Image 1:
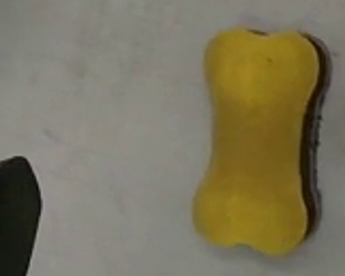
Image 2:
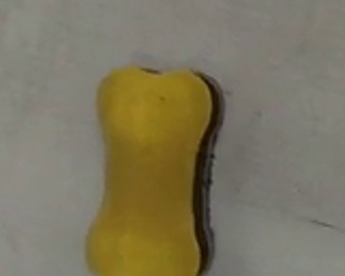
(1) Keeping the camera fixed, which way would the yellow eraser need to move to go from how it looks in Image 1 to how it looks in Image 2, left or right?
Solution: left
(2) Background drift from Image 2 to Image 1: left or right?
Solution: right
